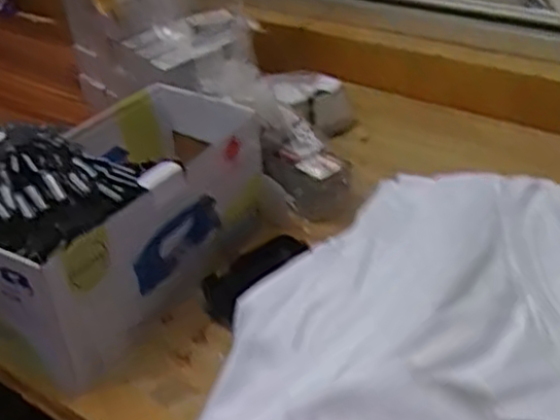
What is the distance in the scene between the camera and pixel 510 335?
0.49 metres

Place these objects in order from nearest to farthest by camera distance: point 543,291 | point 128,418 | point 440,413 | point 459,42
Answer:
point 440,413
point 543,291
point 128,418
point 459,42

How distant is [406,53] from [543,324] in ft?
1.78

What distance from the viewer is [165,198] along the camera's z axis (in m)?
0.62

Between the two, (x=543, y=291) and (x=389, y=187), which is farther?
(x=389, y=187)

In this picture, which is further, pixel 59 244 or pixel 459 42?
pixel 459 42

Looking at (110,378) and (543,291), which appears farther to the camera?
(110,378)

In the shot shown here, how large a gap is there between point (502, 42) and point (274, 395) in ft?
2.09

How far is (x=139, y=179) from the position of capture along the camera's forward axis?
0.60 m

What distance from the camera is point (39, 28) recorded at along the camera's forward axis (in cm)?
147.0

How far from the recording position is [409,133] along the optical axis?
96.6 centimetres

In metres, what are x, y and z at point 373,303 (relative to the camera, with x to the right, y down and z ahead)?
(0.062, 0.062, 0.491)

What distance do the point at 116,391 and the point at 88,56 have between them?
546 mm

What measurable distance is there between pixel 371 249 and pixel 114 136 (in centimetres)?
29.6

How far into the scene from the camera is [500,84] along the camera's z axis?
89.8cm

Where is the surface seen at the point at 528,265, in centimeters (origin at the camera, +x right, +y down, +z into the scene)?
(18.2, 4.0, 54.4)

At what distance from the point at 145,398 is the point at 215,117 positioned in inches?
11.66

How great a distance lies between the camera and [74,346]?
592mm

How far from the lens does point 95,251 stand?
0.56m

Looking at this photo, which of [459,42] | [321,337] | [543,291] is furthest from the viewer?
[459,42]

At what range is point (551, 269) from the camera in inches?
21.44

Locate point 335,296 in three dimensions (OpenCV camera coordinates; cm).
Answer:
(3.7, 5.9, 50.0)

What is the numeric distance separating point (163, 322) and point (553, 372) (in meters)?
0.33
